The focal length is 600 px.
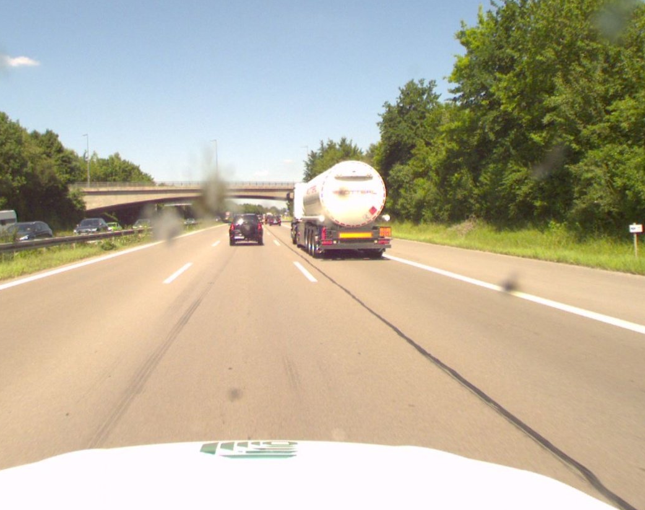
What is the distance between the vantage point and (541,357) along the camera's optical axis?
22.2ft

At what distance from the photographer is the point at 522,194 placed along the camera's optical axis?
31.6 metres

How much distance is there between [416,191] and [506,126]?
12.6 metres

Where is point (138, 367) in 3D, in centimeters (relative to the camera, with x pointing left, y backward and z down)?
(189, -592, 111)

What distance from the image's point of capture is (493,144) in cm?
4176

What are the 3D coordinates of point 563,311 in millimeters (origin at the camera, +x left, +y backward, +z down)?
(-3566, -9855, 813)

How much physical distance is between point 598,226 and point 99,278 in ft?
66.5

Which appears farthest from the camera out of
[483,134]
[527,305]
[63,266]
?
[483,134]

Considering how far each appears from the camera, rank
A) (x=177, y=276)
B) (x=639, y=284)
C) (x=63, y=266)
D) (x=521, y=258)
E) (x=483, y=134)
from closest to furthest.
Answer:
1. (x=639, y=284)
2. (x=177, y=276)
3. (x=63, y=266)
4. (x=521, y=258)
5. (x=483, y=134)

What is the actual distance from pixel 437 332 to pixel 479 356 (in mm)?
1323

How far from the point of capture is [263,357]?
6.47m

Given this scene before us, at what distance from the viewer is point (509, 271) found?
1652 centimetres

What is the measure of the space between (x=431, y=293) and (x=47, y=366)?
7.75 metres

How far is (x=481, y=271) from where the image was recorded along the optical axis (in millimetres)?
16420

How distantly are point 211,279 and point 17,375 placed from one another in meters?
8.81

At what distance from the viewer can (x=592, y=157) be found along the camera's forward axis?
25.5 metres

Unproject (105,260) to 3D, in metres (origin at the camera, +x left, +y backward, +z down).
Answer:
(7.96, -20.93, 0.19)

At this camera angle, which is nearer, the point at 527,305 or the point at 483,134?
the point at 527,305

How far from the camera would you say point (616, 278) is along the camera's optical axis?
14916mm

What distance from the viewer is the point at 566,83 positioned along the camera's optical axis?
28088mm

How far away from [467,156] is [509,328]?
32.6 meters

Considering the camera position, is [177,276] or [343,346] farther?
[177,276]

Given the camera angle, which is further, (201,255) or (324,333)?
(201,255)
